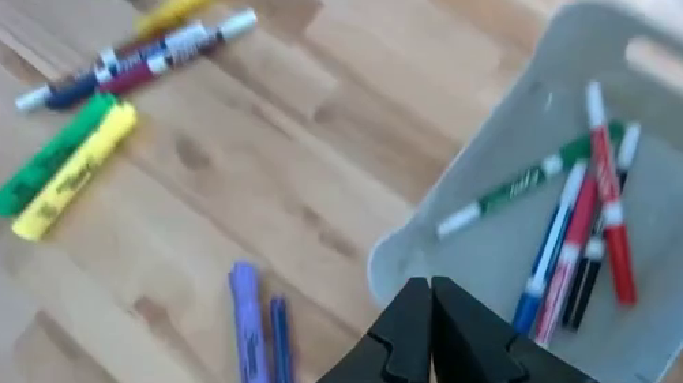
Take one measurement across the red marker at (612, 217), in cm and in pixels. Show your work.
Physical span ≈ 14.1 cm
Endpoints: (591, 82), (627, 304)
Span in the image = sqrt((627 - 591)^2 + (304 - 82)^2) = 225 px
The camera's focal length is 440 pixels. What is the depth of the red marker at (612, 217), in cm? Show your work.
Distance from the camera = focal length * physical span / span in the image = 440 * 14.1 / 225 = 27.6 cm
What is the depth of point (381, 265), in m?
0.227
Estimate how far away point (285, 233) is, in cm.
30.9
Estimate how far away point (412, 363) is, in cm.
6.4
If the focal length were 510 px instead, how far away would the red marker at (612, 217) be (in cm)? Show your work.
Distance from the camera = focal length * physical span / span in the image = 510 * 14.1 / 225 = 32.0 cm
